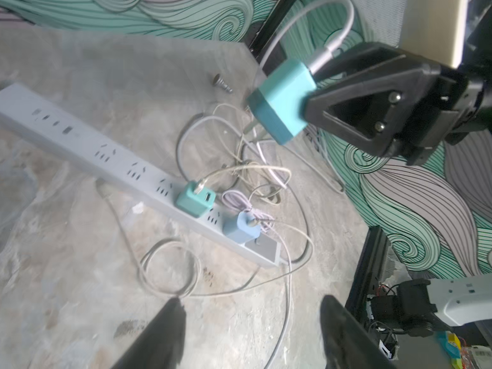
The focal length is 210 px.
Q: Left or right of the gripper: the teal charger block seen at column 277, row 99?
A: Confirmed: right.
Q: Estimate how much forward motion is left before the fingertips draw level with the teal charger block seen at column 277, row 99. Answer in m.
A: About 0.094 metres, forward only.
